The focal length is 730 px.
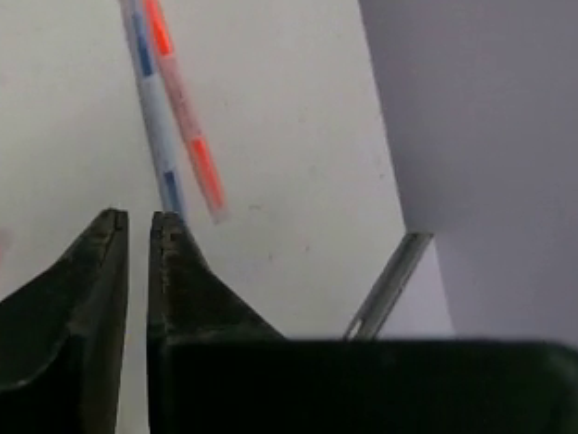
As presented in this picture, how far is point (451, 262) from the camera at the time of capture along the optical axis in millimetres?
757

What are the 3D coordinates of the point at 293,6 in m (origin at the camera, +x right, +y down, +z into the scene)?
(0.003, -0.145, 0.497)

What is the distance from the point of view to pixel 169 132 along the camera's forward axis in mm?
367

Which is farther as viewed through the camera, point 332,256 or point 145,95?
point 332,256

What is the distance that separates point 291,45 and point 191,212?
16.5cm

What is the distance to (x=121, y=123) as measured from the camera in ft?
1.098

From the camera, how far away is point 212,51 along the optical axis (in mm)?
405

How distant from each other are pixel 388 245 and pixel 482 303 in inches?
6.55

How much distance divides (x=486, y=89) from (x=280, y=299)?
594 millimetres

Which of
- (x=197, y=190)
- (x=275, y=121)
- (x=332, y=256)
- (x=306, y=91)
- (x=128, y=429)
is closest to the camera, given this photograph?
(x=128, y=429)

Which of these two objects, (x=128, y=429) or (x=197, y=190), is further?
(x=197, y=190)

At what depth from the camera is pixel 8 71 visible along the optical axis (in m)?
0.273

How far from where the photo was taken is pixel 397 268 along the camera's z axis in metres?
0.690

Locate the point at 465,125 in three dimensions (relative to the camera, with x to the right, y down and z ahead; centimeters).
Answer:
(15.5, -8.3, 67.7)

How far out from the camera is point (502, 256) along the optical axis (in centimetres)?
73.2

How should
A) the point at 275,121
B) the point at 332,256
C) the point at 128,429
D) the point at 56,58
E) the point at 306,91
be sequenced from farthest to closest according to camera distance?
the point at 332,256
the point at 306,91
the point at 275,121
the point at 128,429
the point at 56,58

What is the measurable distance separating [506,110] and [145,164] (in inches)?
15.87

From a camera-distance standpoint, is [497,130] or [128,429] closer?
[128,429]

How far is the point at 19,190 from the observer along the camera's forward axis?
10.98 inches

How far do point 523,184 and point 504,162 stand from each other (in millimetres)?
26

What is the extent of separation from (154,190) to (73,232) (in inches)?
2.42

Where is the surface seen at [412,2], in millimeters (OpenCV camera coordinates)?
(105, -185, 636)

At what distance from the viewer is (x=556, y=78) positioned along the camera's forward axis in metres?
0.628
